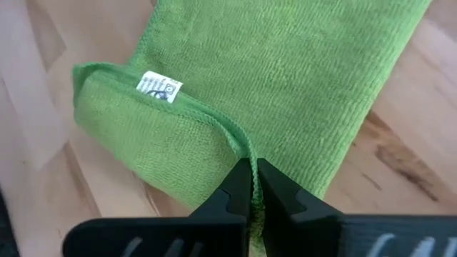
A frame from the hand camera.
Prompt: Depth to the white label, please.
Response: 14.7 cm

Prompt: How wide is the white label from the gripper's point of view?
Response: 1.5 cm

